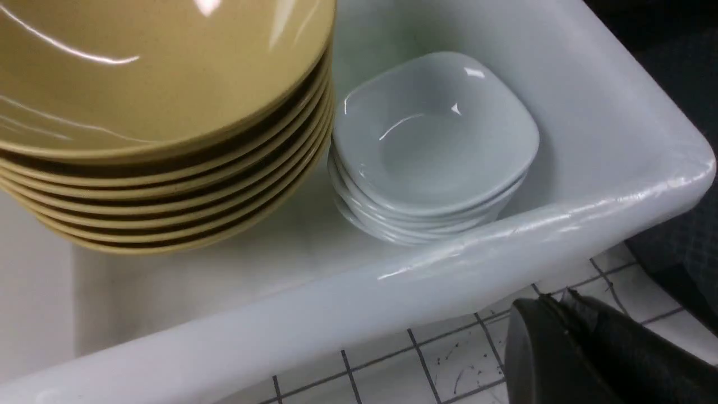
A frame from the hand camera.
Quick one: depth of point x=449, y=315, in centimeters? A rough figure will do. 22
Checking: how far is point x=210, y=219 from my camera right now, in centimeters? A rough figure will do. 28
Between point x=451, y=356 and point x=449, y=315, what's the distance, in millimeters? 95
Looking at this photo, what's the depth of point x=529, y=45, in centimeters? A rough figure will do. 32
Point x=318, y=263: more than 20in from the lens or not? No
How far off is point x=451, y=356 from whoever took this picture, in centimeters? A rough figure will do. 30
